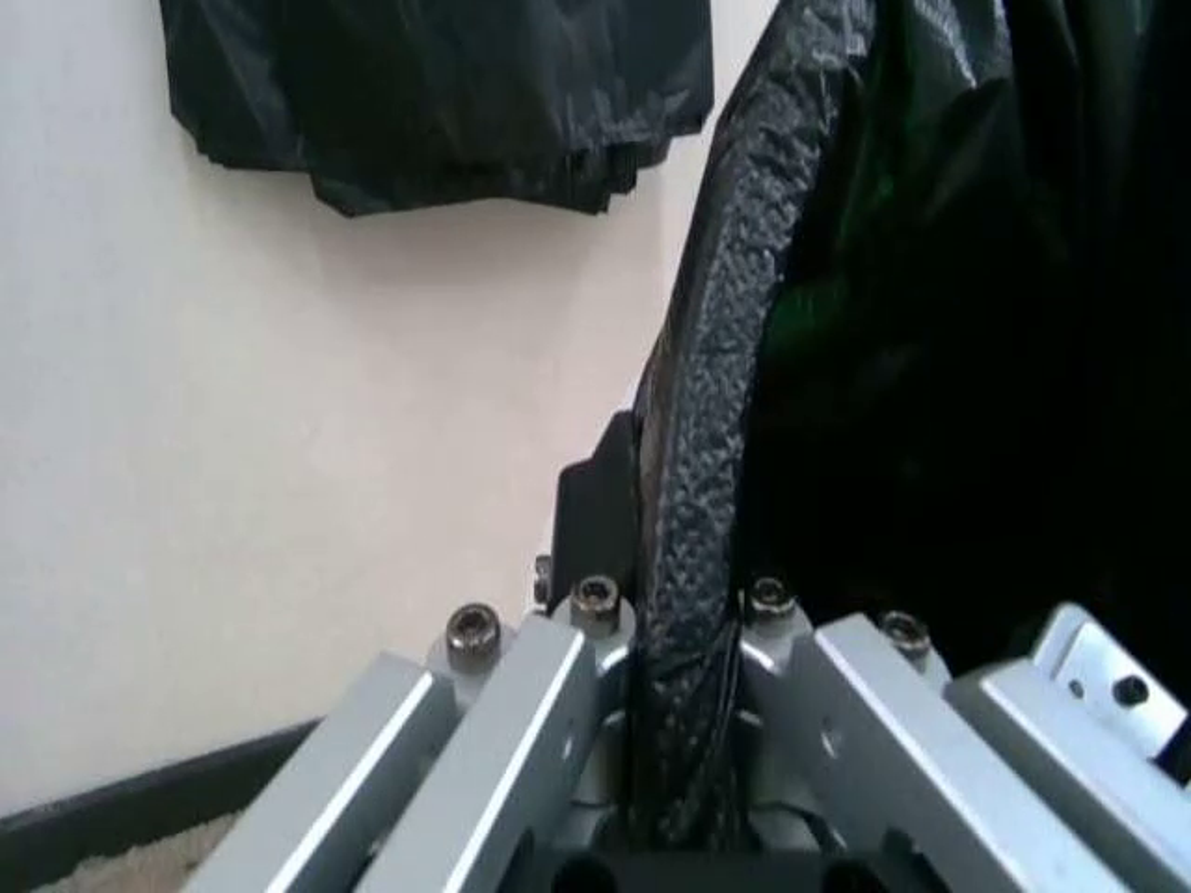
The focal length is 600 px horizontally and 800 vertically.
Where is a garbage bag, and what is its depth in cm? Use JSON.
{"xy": [412, 103], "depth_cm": 37.2}
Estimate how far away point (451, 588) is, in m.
0.56
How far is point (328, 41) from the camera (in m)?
0.35
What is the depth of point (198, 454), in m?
0.43
